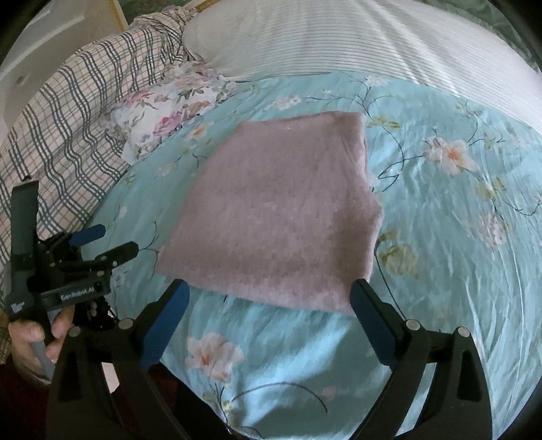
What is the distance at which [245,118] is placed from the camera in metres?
0.45

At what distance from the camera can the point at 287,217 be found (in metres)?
0.20

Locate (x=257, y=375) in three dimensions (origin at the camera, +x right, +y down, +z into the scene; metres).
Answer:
(-0.011, 0.132, 0.143)

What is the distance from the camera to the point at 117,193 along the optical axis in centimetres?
42.6

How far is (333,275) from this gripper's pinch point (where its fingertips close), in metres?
0.06

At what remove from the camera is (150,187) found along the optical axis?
38.5cm

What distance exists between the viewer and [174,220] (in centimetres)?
29.2

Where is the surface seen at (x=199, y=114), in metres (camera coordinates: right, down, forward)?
(-0.218, -0.331, 0.555)

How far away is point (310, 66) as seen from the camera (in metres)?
0.46

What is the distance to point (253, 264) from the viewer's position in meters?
0.18

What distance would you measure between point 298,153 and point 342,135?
65 mm

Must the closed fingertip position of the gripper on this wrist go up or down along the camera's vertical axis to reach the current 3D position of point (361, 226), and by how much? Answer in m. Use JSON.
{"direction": "up", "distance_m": 0.033}

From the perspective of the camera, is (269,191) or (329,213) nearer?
(329,213)

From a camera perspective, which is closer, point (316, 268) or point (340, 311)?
point (340, 311)

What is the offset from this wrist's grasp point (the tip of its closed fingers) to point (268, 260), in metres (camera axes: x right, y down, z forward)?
(-0.002, -0.003, 0.053)

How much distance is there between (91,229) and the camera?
190 mm

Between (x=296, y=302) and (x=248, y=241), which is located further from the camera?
(x=248, y=241)

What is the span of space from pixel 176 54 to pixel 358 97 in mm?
702

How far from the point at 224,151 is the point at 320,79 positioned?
0.39 metres

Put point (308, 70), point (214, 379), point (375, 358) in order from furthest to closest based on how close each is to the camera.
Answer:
point (308, 70) > point (214, 379) > point (375, 358)

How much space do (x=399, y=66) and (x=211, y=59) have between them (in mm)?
616

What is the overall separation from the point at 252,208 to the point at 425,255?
7.37 inches

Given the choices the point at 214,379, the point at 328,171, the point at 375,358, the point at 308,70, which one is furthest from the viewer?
the point at 308,70

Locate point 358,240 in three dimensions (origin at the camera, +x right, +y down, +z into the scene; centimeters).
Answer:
(7.4, 1.6, 16.4)

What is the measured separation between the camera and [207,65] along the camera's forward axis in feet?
1.94

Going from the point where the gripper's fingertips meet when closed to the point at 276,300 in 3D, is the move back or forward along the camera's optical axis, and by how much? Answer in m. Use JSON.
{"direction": "forward", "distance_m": 0.035}

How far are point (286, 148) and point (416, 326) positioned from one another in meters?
0.24
